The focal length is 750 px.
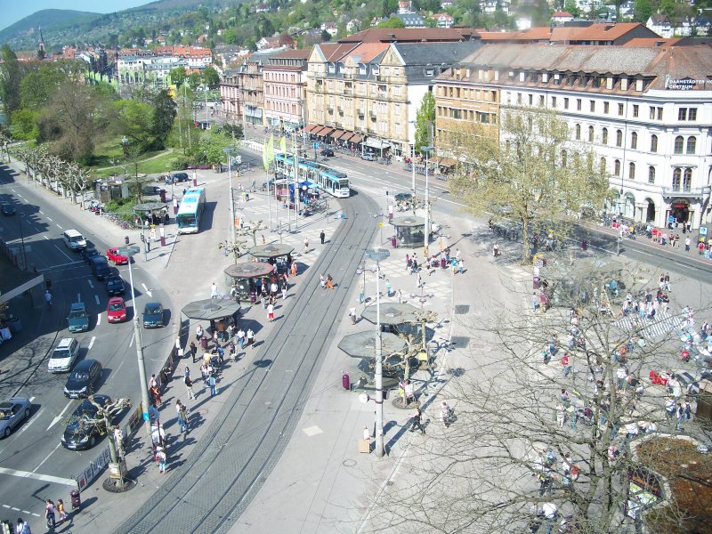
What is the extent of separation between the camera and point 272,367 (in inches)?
1603

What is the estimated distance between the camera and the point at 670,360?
39.2 meters

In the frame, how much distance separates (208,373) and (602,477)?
24.4m

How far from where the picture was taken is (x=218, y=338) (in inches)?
1753

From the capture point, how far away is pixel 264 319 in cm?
4806

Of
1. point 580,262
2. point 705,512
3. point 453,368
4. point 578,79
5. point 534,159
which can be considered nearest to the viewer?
point 705,512

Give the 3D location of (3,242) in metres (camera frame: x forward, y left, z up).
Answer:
(64.81, 30.42, 2.11)

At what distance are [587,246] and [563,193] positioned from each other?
6.99 metres

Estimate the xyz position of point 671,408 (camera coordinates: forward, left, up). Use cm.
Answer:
(2708, -1136, -511)

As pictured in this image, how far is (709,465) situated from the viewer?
21.2m

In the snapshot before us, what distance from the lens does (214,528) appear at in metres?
27.0

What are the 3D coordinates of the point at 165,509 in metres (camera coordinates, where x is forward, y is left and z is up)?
(28.27, 7.18, -9.12)

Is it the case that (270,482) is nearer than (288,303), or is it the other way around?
(270,482)

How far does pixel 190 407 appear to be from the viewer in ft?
120

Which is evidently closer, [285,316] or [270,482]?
[270,482]

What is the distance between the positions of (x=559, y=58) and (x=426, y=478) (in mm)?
57889

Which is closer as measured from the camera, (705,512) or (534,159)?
(705,512)

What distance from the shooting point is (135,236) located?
233 ft

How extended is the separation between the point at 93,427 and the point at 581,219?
38601 millimetres

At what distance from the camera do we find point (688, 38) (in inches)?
2672

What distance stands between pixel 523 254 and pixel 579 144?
1720cm

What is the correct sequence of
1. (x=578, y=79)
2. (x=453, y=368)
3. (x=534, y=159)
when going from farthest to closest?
(x=578, y=79), (x=534, y=159), (x=453, y=368)

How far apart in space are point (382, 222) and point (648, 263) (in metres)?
23.2
